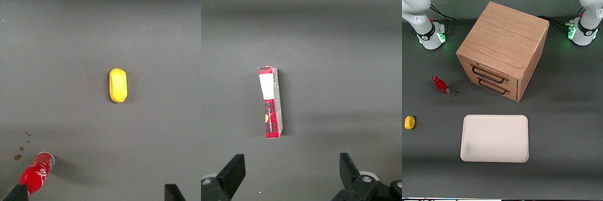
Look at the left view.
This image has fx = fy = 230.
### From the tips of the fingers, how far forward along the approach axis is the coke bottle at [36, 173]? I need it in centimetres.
34.5 cm.

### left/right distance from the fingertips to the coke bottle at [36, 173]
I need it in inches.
Left by 5.9 in.

